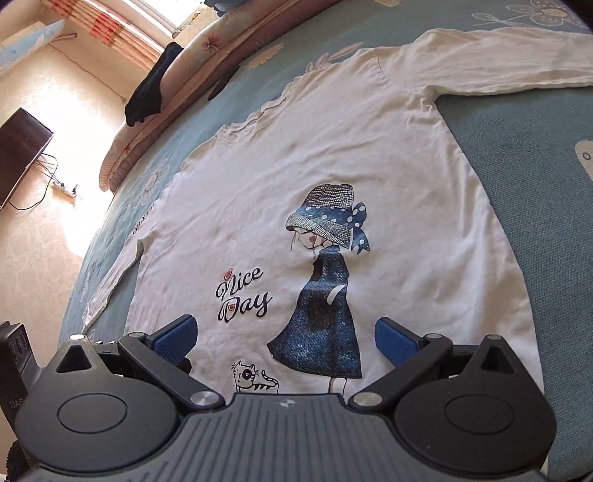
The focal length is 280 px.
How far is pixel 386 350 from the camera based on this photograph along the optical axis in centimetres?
11.8

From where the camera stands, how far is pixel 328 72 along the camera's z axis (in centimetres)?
34.0

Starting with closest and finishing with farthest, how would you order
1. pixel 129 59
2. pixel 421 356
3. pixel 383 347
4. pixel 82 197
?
pixel 421 356
pixel 383 347
pixel 82 197
pixel 129 59

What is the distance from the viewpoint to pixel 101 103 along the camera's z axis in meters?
1.814

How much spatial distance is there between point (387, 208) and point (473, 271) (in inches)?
3.04

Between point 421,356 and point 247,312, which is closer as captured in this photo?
point 421,356

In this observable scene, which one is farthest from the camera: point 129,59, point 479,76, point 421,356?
point 129,59

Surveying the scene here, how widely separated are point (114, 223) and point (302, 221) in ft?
2.634

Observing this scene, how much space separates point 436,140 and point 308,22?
77.4 cm

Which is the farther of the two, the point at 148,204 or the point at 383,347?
the point at 148,204

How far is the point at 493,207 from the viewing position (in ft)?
0.435

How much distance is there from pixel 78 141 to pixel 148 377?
241.6cm

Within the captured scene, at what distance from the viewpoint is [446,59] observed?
199 millimetres

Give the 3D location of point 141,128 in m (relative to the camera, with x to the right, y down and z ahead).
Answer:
(-0.640, -0.556, 0.998)

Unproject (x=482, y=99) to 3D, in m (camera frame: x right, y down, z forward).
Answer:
(0.164, -0.130, 0.161)

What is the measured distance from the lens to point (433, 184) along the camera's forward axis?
0.166 m

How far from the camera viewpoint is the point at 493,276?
11.3 centimetres

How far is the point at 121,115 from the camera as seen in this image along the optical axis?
1.984 metres

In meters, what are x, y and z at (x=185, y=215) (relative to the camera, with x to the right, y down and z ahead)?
(-0.154, -0.060, 0.396)

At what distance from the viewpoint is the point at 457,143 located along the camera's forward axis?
162 millimetres

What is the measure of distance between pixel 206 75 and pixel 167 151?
376 millimetres

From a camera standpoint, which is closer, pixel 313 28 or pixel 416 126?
pixel 416 126

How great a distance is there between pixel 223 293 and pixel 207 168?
0.865 ft
